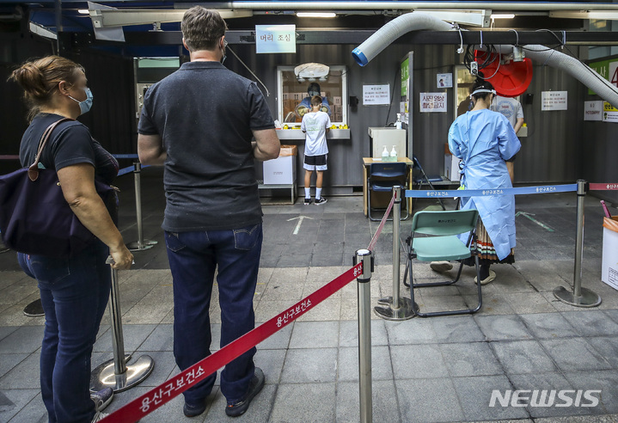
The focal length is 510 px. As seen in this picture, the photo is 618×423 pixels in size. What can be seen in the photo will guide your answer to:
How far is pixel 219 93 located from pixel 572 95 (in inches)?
354

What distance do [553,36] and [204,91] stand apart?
4.27 meters

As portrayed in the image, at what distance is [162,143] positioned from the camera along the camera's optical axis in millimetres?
2646

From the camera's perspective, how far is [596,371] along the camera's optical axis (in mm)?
3145

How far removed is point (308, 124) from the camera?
29.0 ft

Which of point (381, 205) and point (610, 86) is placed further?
point (381, 205)

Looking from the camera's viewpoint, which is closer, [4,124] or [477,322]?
[477,322]

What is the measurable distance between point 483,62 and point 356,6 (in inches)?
57.8

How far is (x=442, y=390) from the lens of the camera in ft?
9.79

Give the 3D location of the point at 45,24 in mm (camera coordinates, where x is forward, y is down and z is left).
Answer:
(8430, -3069, 4331)

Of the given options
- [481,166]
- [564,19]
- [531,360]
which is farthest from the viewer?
[564,19]

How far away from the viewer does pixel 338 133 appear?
9.43m

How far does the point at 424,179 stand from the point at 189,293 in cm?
702

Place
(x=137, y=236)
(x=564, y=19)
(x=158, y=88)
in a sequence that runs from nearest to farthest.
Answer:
1. (x=158, y=88)
2. (x=137, y=236)
3. (x=564, y=19)

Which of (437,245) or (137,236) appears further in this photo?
(137,236)

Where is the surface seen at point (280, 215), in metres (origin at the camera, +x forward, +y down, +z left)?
(8.27, 0.06, 0.46)

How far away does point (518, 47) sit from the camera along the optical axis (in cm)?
515

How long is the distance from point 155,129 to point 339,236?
4455mm

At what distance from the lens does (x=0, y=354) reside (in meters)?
3.64

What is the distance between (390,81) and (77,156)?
7.96m

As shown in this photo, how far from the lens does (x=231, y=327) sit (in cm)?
269

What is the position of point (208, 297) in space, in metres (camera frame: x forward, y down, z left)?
(2.77, 0.46, 0.54)

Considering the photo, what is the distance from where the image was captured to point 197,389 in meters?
2.81
